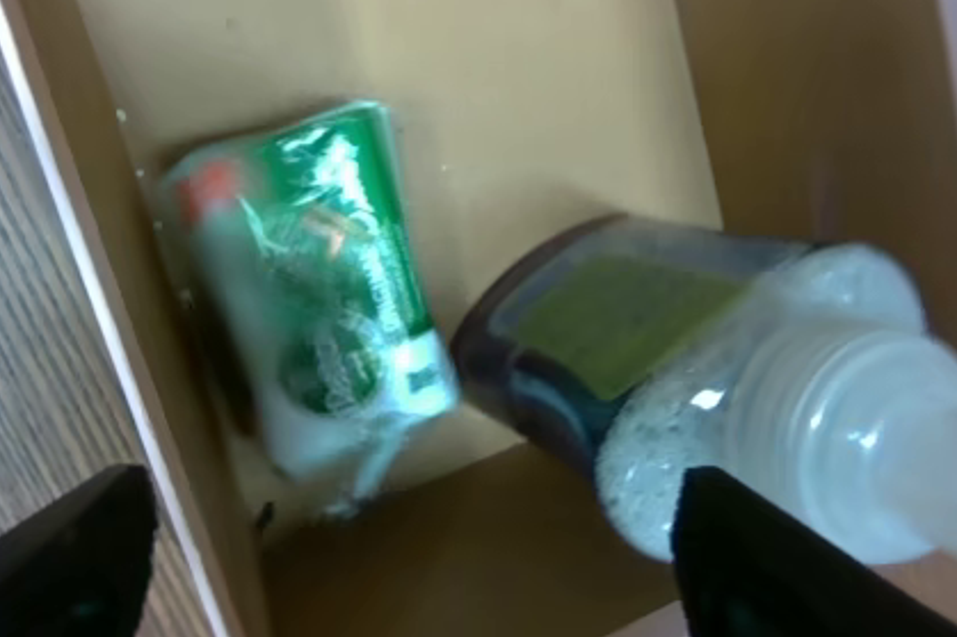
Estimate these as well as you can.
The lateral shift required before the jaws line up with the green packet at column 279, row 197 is 3 cm to the left.
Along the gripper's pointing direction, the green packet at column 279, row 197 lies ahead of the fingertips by 11 cm.
